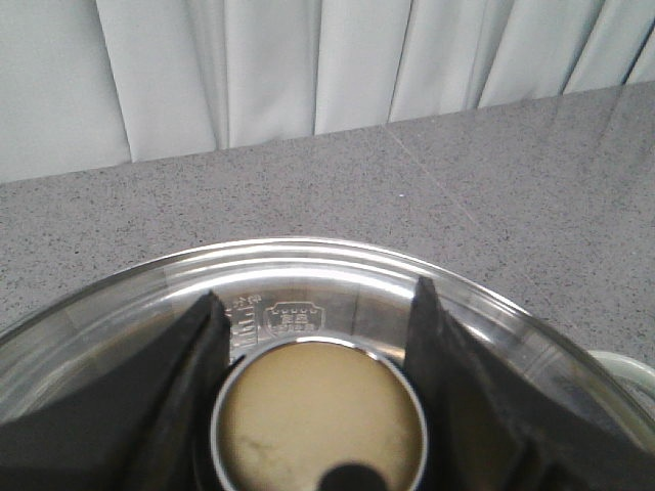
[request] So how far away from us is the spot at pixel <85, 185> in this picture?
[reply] 17.8 inches
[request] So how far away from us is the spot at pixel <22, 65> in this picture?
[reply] 15.3 inches
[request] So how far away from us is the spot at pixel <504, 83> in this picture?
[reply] 24.2 inches
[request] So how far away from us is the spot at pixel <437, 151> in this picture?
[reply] 21.3 inches
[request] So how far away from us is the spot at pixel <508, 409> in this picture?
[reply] 3.0 inches
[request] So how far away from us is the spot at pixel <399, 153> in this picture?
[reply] 21.0 inches
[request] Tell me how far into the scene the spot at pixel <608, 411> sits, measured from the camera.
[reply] 6.3 inches
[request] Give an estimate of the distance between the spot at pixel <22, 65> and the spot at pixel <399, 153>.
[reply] 13.6 inches
